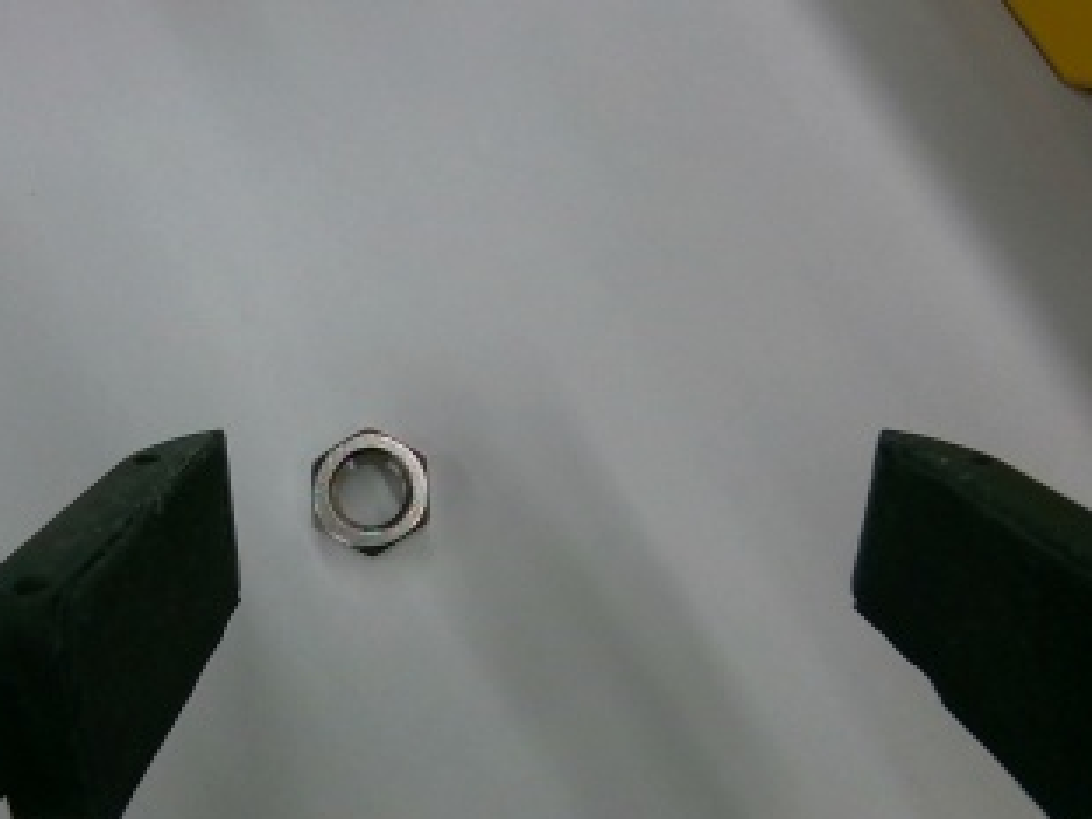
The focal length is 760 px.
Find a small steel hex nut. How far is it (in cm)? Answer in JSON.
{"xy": [369, 446], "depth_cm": 14.1}
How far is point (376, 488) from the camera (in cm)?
14.8
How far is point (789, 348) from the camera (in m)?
0.16
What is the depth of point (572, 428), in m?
0.15
